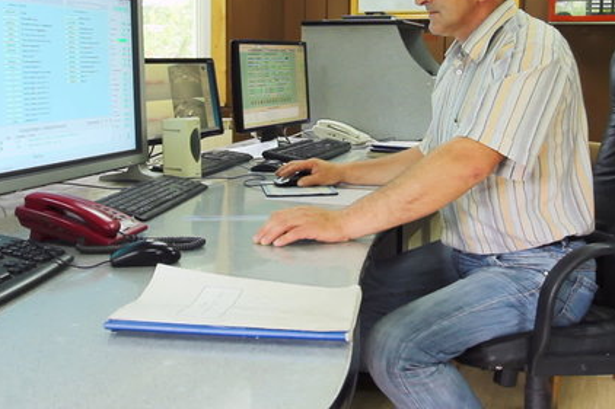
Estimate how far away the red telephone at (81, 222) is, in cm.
121.2
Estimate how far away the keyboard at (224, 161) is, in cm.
219.1
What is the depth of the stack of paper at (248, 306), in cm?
86.7
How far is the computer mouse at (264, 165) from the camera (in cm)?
208.4
